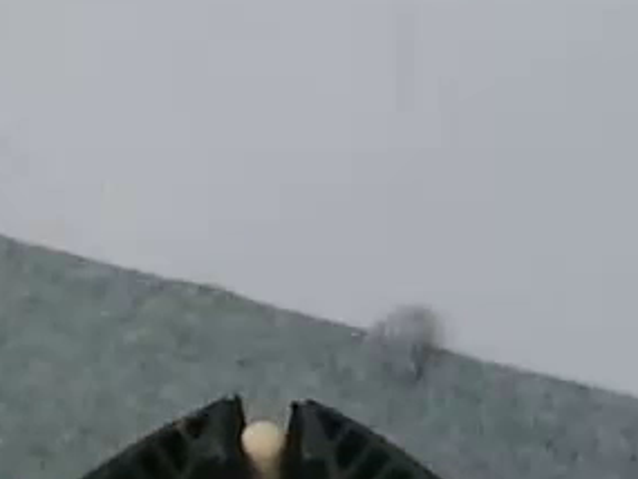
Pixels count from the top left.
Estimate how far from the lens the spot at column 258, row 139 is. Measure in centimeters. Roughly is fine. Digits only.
50
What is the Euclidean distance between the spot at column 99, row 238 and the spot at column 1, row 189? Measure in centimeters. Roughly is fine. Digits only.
7
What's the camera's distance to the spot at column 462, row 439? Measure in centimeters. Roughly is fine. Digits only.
44
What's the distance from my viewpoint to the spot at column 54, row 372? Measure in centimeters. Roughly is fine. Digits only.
48
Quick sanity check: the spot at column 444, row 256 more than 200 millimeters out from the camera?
Yep.
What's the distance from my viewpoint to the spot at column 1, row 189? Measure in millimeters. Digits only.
580
